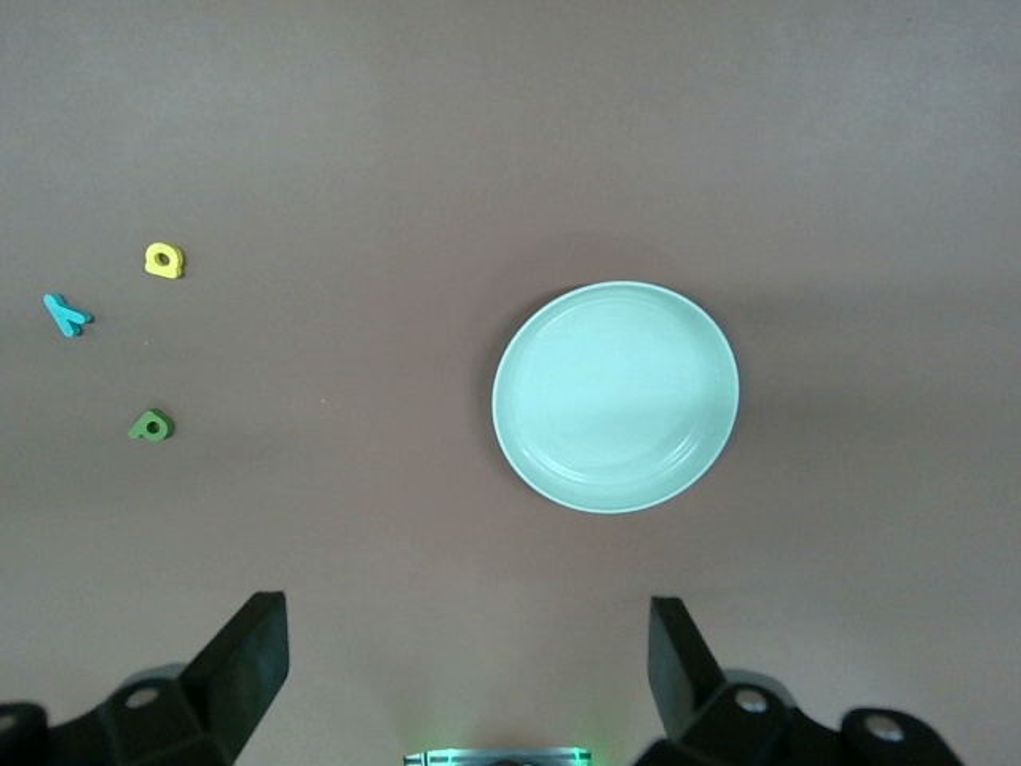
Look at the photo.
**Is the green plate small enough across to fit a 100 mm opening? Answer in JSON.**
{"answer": false}

